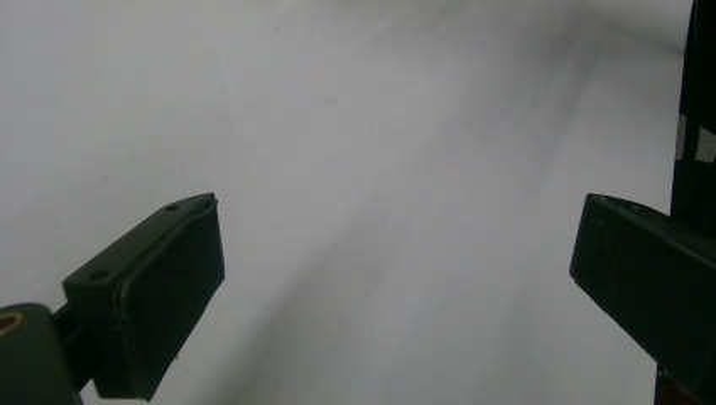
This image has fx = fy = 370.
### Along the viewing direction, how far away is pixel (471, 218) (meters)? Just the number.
0.189

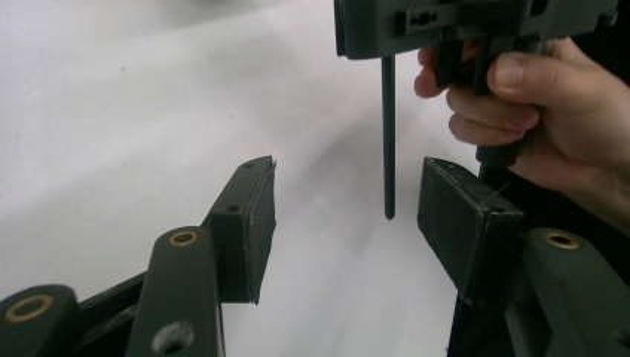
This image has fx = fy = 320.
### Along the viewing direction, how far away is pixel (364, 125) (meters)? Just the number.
0.281

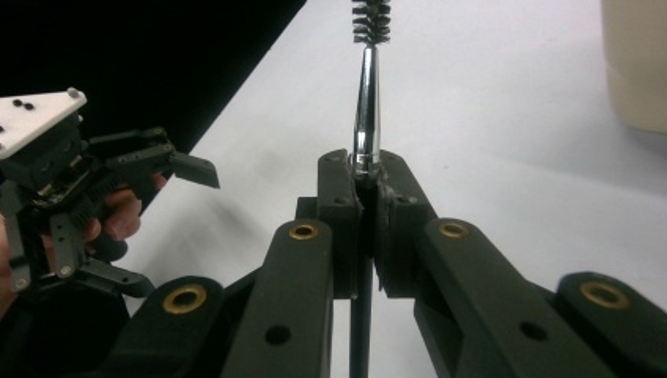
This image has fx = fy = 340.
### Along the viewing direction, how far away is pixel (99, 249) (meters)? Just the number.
0.281

